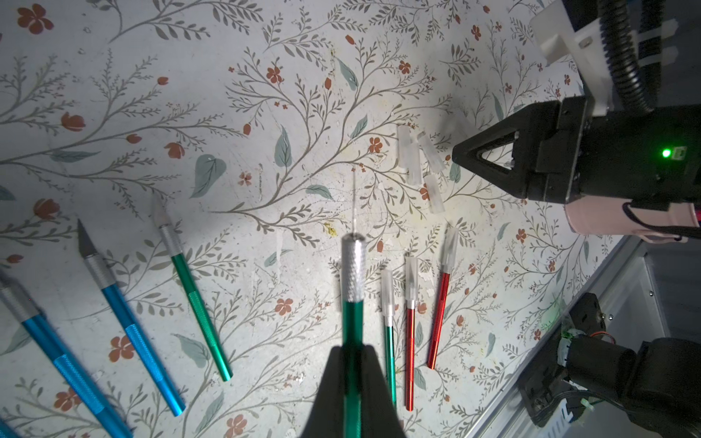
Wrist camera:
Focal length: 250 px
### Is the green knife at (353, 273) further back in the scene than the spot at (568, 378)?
No.

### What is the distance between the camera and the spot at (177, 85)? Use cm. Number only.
17.9

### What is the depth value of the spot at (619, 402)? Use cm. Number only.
28.4

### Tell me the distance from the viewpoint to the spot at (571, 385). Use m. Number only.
0.343

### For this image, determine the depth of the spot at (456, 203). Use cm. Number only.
28.3

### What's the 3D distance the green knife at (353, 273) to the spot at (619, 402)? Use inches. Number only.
16.4

